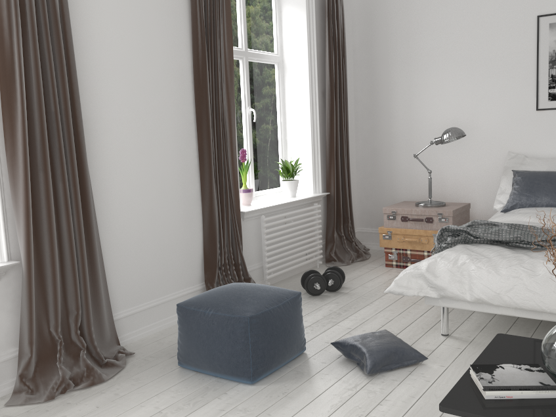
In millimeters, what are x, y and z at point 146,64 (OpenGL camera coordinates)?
(-839, 920, -3727)

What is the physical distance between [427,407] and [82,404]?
5.42 ft

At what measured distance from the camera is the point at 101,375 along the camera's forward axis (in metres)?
3.11

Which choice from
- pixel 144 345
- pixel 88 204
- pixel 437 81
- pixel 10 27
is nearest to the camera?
pixel 10 27

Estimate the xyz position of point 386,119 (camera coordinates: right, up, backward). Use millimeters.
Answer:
(1109, 908, -5890)

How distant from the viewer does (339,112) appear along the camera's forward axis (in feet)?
18.4

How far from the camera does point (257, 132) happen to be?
531 centimetres

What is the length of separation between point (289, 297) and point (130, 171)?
1299 mm

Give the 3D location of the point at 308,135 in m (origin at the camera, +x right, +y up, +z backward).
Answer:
(0.29, 0.69, -5.48)

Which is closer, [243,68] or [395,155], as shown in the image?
[243,68]

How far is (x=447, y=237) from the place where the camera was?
3769 mm

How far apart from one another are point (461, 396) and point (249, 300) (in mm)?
1320

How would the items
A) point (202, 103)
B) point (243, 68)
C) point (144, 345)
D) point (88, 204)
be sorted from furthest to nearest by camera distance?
point (243, 68) > point (202, 103) > point (144, 345) > point (88, 204)

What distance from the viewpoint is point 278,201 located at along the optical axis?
505 centimetres

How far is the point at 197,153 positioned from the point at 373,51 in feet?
8.54

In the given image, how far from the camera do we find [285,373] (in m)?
3.10

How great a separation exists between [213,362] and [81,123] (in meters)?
1.47

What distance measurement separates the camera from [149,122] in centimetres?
377

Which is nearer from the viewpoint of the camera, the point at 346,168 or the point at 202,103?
the point at 202,103

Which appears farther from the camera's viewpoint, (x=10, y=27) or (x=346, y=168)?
(x=346, y=168)

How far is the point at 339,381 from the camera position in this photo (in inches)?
117

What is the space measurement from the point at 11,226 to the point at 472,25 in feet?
14.0

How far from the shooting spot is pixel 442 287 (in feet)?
10.9
